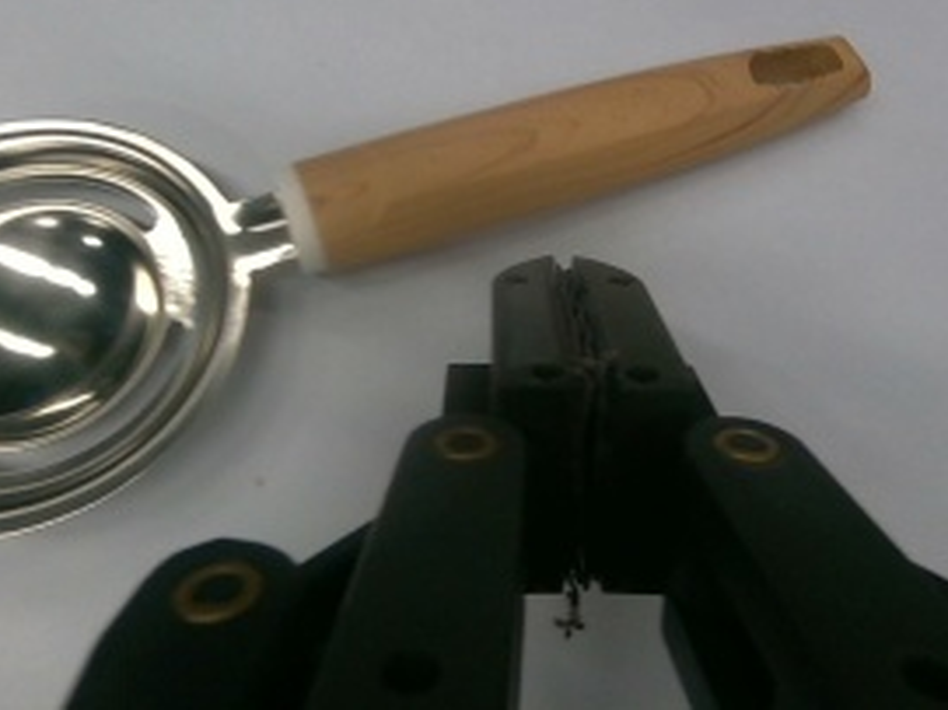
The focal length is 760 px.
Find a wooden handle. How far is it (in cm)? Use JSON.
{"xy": [411, 190], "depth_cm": 12.9}
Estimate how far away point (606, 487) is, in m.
0.08
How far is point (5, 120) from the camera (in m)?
0.15
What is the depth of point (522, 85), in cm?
16.4
